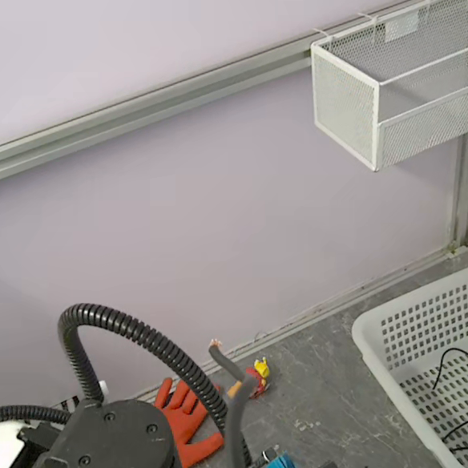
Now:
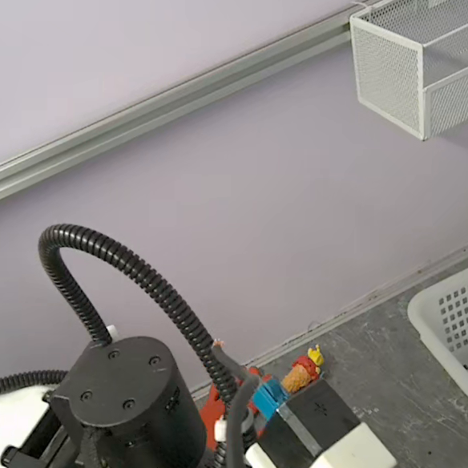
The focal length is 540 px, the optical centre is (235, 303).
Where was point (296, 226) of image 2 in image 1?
[249, 240]
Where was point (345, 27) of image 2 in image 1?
[307, 53]
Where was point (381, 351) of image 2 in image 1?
[325, 366]
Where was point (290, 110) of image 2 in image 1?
[249, 128]
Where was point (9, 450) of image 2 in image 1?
moved
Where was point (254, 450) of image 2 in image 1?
moved
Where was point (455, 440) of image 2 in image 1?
[390, 455]
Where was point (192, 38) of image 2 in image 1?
[157, 50]
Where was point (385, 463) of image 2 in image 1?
moved
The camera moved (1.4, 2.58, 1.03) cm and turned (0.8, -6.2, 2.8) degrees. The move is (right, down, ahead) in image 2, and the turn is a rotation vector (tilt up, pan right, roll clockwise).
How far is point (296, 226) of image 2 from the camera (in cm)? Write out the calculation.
Same point in image 1: (249, 240)
Lens distortion: small, but non-square pixels can throw off triangulation
Depth ≈ 80.0 cm
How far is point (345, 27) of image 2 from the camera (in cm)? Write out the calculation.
Same point in image 1: (307, 53)
Lens distortion: small, but non-square pixels can throw off triangulation
Depth ≈ 65.2 cm
